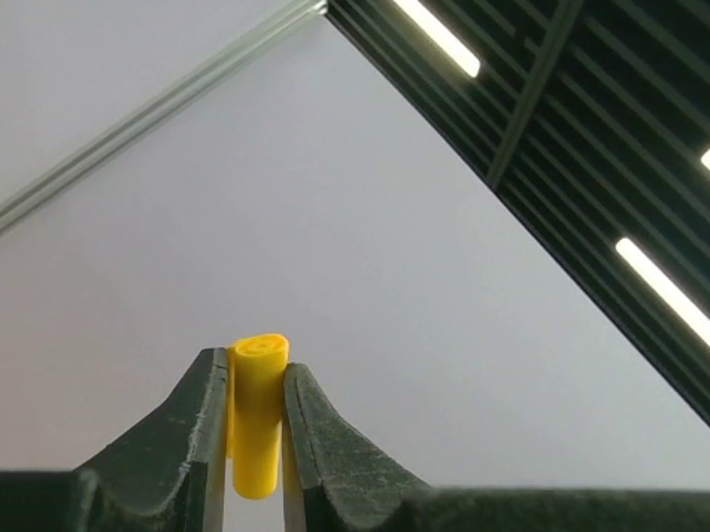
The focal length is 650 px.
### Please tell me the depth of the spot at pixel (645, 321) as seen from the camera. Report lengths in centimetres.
~319.0 centimeters

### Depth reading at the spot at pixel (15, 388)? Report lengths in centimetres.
~84.2 centimeters

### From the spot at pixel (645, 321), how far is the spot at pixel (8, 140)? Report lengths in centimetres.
~300.4 centimeters

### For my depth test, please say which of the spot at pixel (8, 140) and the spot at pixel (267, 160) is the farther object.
The spot at pixel (267, 160)

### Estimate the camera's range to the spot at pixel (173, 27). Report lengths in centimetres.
~87.6 centimeters

